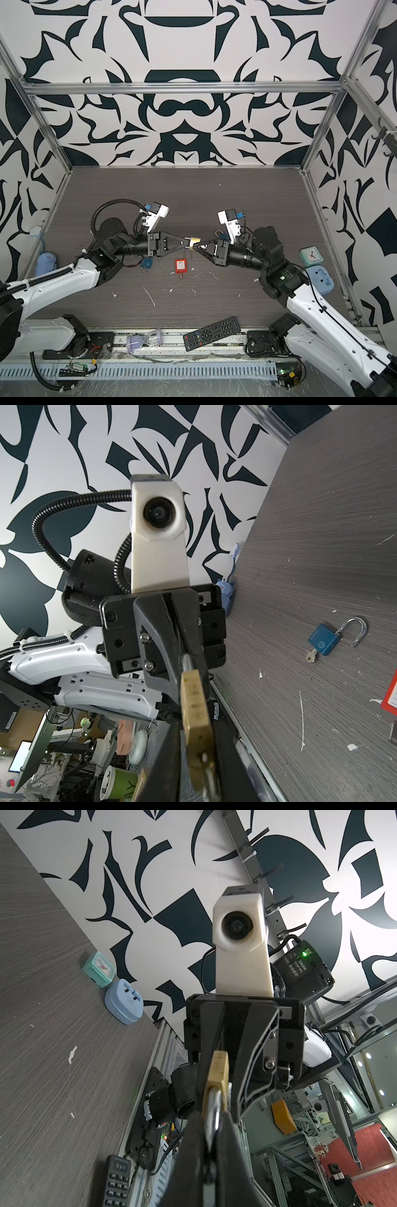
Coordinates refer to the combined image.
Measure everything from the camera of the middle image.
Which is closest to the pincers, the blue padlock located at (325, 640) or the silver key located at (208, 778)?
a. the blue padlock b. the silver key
b.
